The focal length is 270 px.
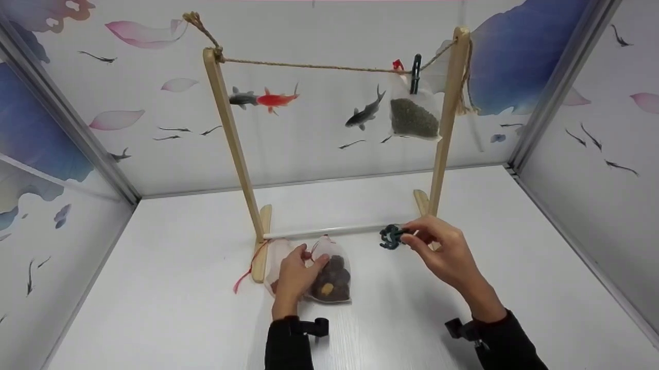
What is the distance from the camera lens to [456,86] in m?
0.41

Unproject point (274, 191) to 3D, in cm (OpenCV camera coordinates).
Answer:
(-15.3, 2.1, 83.1)

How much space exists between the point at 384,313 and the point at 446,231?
0.24 meters

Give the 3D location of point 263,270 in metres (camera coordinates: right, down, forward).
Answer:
(-0.140, 0.198, 0.624)

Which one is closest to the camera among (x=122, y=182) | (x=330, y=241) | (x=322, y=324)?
(x=322, y=324)

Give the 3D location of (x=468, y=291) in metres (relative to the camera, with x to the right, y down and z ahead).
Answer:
(0.216, 0.160, 0.409)

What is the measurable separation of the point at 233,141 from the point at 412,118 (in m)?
0.29

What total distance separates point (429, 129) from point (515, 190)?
50.1cm

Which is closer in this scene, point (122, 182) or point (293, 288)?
point (293, 288)

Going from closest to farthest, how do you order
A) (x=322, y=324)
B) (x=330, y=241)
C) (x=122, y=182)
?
1. (x=322, y=324)
2. (x=330, y=241)
3. (x=122, y=182)

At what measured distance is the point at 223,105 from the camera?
398 millimetres

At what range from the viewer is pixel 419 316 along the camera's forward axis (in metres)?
0.54

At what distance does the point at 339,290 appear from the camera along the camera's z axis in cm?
56.6

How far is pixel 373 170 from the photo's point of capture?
84.5 centimetres

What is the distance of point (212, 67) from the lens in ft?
1.17

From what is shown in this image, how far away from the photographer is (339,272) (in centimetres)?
60.1

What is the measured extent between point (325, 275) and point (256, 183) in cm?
40.2

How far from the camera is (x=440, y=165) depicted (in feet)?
1.74

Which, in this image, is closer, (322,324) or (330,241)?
(322,324)

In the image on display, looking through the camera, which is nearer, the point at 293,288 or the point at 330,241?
the point at 293,288

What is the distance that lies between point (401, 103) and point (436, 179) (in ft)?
0.68

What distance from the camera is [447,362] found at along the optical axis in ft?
1.58

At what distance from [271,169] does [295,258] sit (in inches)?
13.58
